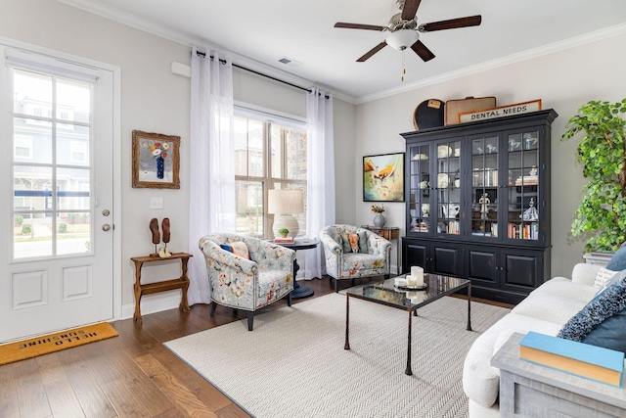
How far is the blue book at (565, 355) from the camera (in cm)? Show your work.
Opposite edges: (519, 346), (623, 371)
Actual span ≈ 34.1 cm
Span in pixels = √((623 - 519)² + (371 - 346)²) = 107 px
Focal length ≈ 330 px
Depth = focal length × actual span / span in pixels = 330 × 34.1 / 107 = 105.2 cm
